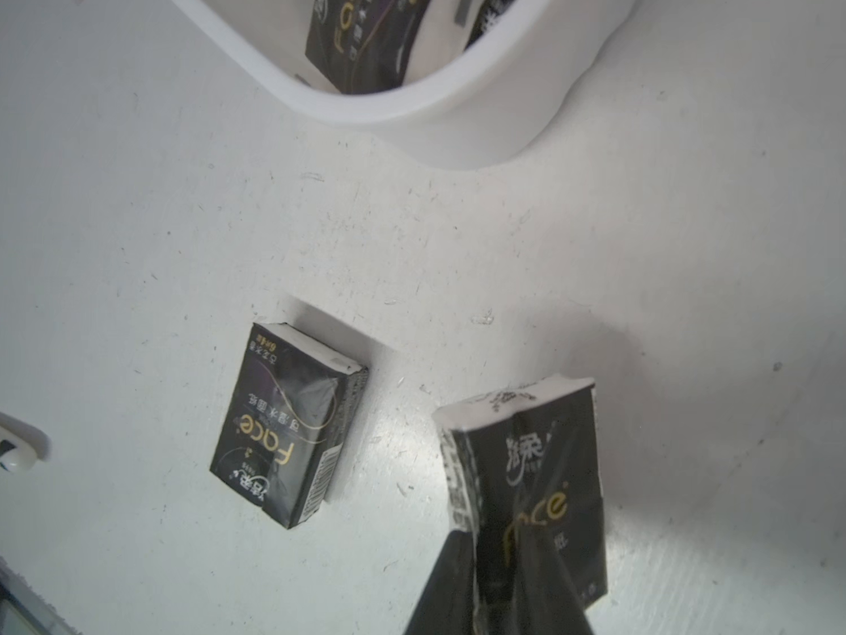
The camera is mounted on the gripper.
1. For the fingers to point straight at the held packet at <541, 468>, how much horizontal and vertical travel is needed? (in cm) Round it. Return JSON. Count left and up as positive.
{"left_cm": -1, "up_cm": 2}
